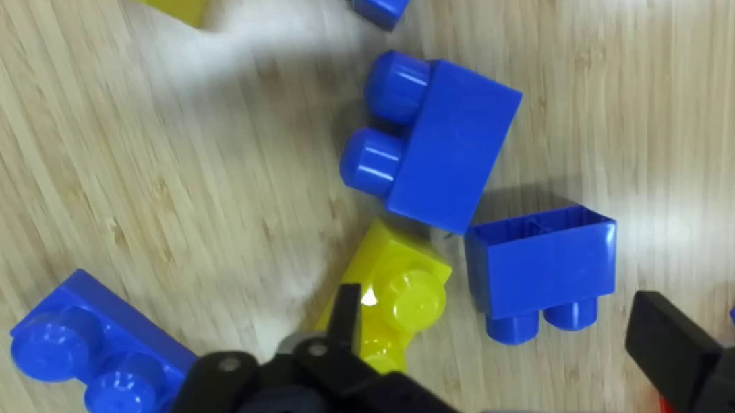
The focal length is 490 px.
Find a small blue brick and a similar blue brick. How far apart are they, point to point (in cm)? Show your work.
Small blue brick: pixel (87, 341), depth ≈ 19.1 cm
Similar blue brick: pixel (540, 255), depth ≈ 21.9 cm
Offset across the image ≈ 18.5 cm
Depth offset = 21.9 - 19.1 = 2.8 cm
Straight-line distance = sqrt(offset across the image^2 + depth offset^2) = sqrt(18.5^2 + 2.8^2) = 18.7 cm
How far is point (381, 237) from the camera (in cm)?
21.0
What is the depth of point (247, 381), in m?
0.101
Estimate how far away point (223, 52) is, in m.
0.197
